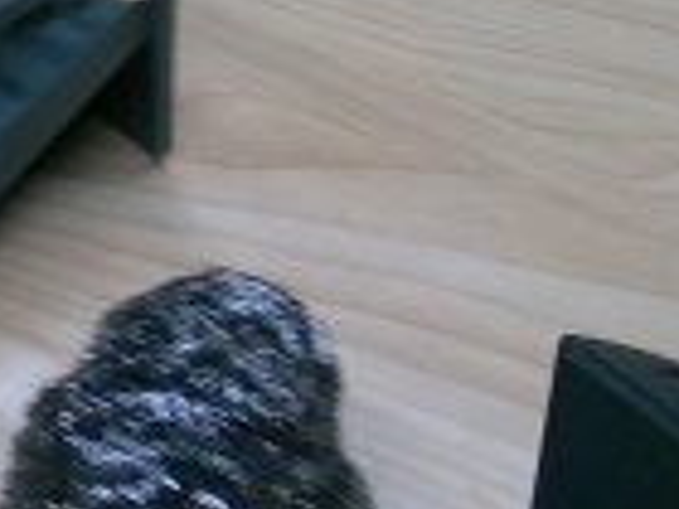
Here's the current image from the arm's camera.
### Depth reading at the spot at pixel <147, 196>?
8.9 inches

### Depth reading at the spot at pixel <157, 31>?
8.0 inches

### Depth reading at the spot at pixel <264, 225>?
8.8 inches

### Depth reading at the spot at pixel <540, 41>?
10.7 inches

